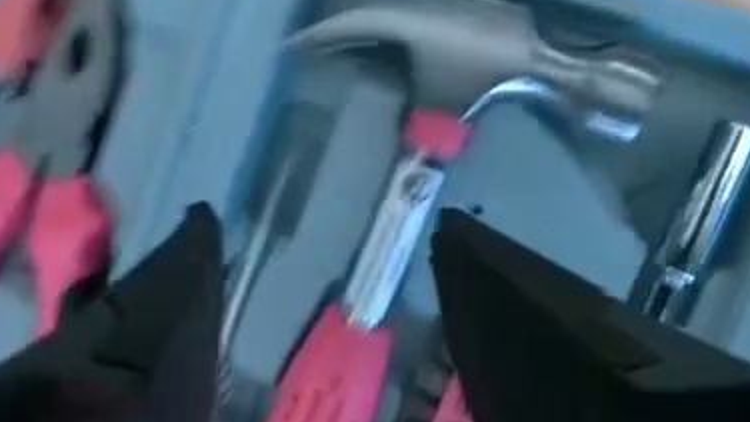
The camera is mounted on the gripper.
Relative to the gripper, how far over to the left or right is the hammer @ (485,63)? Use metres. That's 0.039 metres to the right.
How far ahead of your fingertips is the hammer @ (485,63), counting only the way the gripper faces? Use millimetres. The hammer @ (485,63): 59 millimetres.
